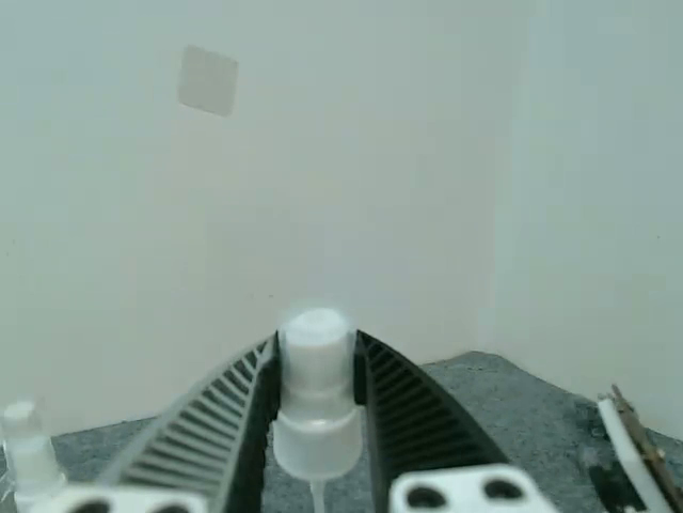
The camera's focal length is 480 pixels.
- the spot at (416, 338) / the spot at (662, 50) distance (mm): 465
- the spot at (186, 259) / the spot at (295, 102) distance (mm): 202
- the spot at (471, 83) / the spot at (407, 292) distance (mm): 285
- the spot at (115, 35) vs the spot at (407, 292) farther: spot at (407, 292)
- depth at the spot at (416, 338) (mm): 709
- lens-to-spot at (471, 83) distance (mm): 616
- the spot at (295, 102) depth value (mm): 511
